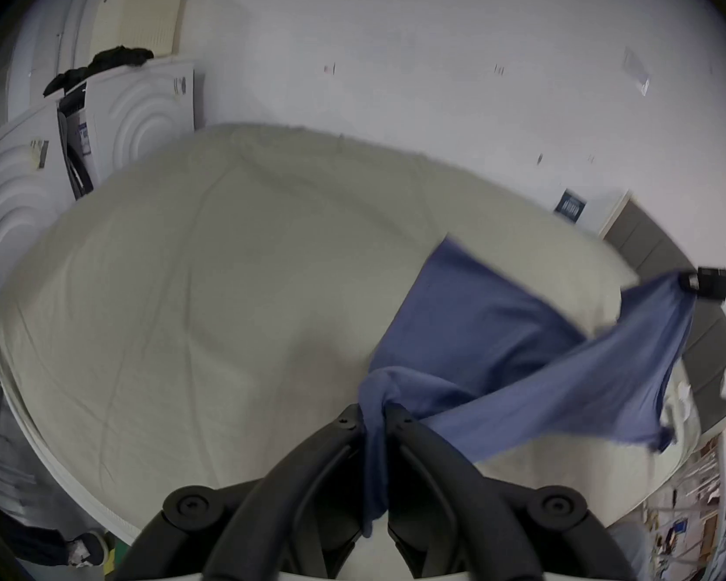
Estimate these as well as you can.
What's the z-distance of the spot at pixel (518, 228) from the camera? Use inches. 26.8 in
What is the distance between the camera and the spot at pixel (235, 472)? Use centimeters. 15.8 cm
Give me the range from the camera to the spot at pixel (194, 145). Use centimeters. 61.7 cm
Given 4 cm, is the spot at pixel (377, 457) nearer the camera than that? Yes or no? no
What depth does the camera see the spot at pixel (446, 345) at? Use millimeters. 299 mm
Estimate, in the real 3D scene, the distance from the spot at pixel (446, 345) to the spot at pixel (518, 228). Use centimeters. 61.4 cm
